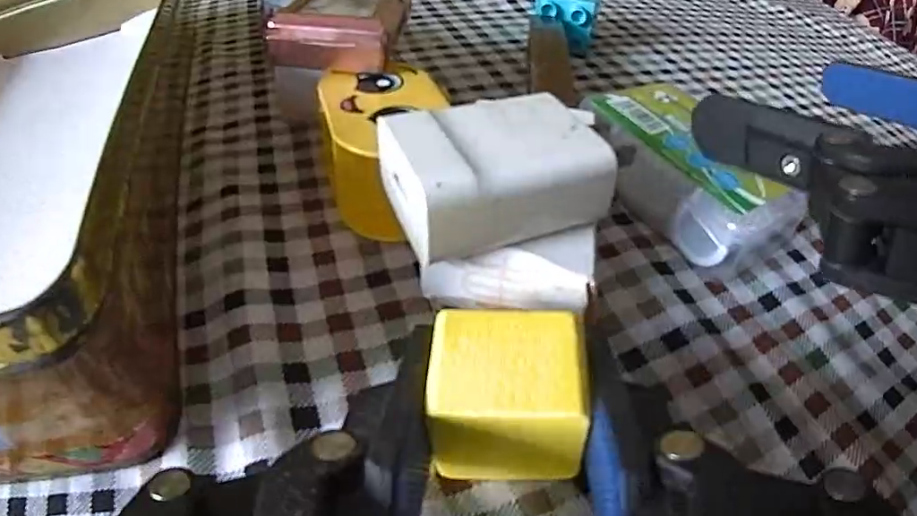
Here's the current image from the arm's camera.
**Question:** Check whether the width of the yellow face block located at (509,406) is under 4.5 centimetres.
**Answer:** yes

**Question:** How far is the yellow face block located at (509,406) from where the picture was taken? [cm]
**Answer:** 9.2

